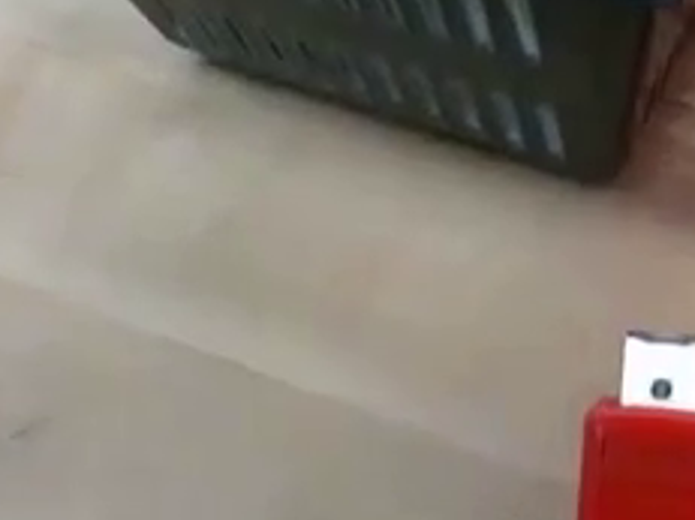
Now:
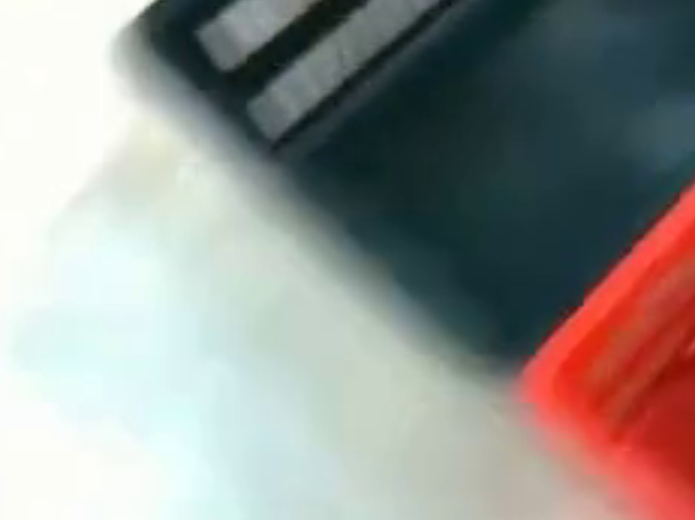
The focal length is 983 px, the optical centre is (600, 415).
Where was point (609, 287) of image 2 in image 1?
out of view
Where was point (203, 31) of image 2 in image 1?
out of view
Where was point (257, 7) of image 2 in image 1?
out of view
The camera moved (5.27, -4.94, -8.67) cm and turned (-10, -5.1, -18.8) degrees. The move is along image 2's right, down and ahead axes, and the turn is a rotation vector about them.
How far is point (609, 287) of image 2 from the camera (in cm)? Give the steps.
Match in image 1: out of view, so can't triangulate
Depth ≈ 18.1 cm
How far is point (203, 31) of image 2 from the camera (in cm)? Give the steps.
Match in image 1: out of view, so can't triangulate
Depth ≈ 20.8 cm
